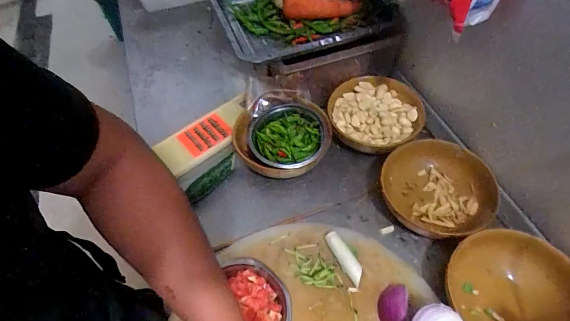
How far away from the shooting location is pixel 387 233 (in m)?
0.605

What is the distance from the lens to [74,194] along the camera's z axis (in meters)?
0.355

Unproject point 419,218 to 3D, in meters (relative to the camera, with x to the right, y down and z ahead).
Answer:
(0.236, 0.102, 0.599)

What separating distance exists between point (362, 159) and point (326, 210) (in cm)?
13.1

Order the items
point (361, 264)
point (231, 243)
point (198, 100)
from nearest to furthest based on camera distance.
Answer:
point (361, 264) < point (231, 243) < point (198, 100)

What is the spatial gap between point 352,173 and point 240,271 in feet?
0.921

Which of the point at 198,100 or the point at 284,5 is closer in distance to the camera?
the point at 284,5

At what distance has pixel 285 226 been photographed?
602 mm

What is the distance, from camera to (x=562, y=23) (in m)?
0.508

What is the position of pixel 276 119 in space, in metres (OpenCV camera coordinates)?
(-0.018, -0.084, 0.694)

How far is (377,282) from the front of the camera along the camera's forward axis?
533 millimetres

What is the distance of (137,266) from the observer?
14.37 inches

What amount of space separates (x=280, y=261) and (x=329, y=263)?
0.261ft

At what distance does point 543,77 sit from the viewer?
56.3 cm

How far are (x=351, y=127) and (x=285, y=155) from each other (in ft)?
0.515

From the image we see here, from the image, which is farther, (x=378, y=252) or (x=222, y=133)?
(x=222, y=133)

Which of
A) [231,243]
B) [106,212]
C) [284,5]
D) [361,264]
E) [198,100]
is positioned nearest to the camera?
[106,212]

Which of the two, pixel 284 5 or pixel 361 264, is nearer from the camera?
pixel 361 264

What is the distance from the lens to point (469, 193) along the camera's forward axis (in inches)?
24.25

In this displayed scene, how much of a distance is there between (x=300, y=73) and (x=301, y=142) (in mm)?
144

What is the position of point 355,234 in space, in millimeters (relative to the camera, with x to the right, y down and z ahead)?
(121, 127, 588)

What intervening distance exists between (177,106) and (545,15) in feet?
2.330

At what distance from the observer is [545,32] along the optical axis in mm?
529
